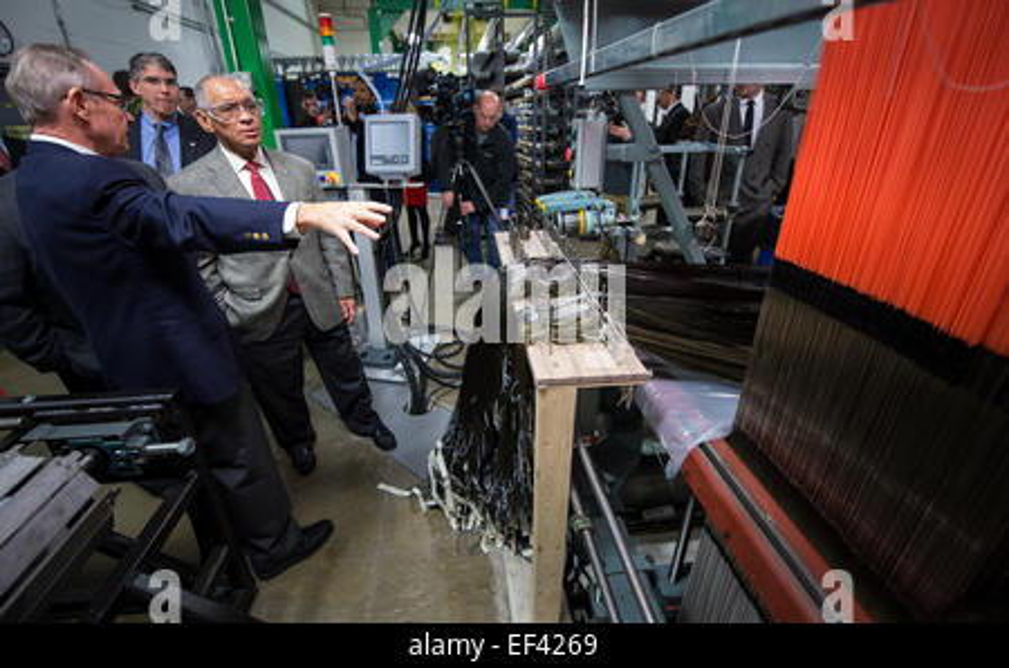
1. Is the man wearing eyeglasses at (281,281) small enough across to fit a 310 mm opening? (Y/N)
N.
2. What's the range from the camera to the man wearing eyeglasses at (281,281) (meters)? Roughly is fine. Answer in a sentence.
The man wearing eyeglasses at (281,281) is at a depth of 1.95 m.
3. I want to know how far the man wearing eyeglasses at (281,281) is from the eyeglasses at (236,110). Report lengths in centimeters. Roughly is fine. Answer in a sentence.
A straight line from the man wearing eyeglasses at (281,281) to the eyeglasses at (236,110) would be 61 cm long.
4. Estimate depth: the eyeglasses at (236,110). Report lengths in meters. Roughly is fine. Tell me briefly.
The eyeglasses at (236,110) sits 1.77 m from the camera.
